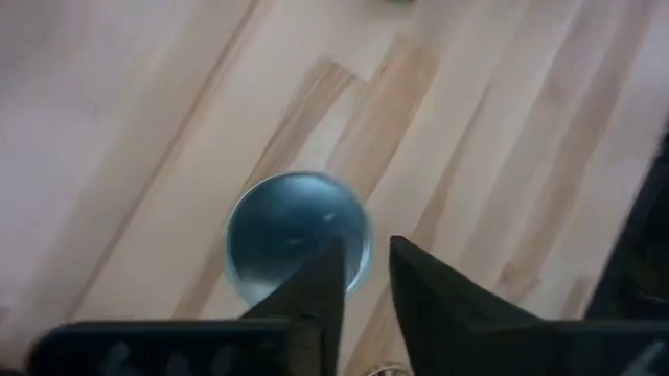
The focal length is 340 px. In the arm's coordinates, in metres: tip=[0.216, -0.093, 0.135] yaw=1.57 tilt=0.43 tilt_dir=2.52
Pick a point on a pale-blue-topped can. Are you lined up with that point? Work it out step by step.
Pale-blue-topped can: pixel (298, 230)
Where the gripper would land: (333, 232)
Gap right in the picture: about -0.016 m
Gap up in the picture: about 0.002 m
Picture right, in the arm's axes = (cos(yaw), sin(yaw)) = (cos(1.57), sin(1.57)) = (0.001, 1.000)
Picture up, in the arm's axes = (-sin(yaw), cos(yaw)) = (-1.000, 0.001)
Move = gap right * picture right + gap up * picture up = -0.016 * (0.001, 1.000) + 0.002 * (-1.000, 0.001) = (-0.002, -0.016) m
Goal = tip + move = (0.216, -0.093) + (-0.002, -0.016) = (0.214, -0.109) m
Length of the move = sqrt((-0.002)^2 + (-0.016)^2) = 0.016 m
Lined up (within 0.02 m)? 0.016 < 0.02, so yes
